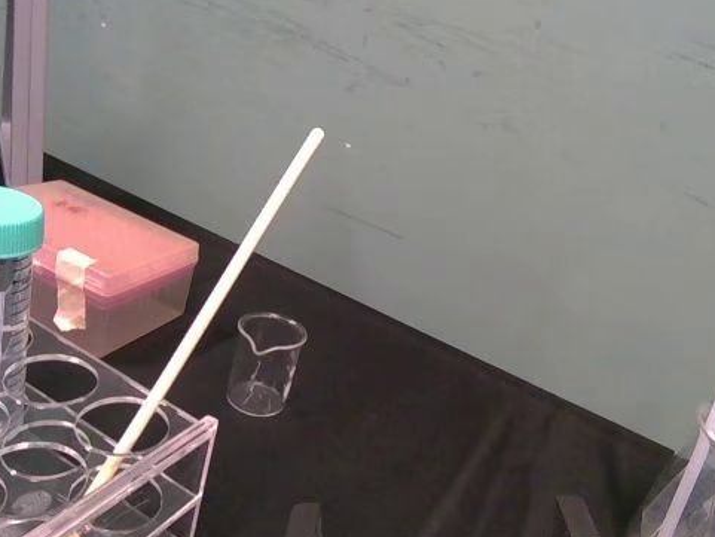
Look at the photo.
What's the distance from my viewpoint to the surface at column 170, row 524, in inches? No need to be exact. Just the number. 9
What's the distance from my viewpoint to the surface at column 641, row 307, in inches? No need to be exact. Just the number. 26
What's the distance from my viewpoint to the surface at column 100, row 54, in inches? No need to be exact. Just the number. 35
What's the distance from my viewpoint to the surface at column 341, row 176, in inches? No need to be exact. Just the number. 31
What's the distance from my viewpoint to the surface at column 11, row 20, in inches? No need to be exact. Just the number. 20
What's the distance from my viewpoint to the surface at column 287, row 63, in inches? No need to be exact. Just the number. 31
